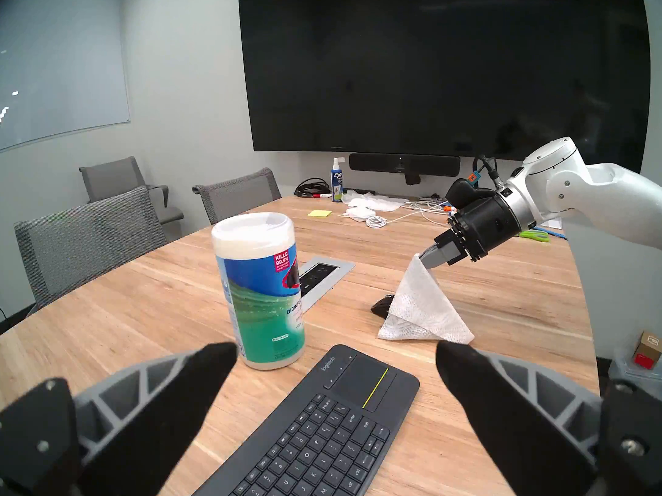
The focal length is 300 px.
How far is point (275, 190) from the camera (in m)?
1.453
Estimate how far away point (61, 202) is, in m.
1.834
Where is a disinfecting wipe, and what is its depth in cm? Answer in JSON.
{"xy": [255, 249], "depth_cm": 34.8}
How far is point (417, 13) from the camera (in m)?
0.940
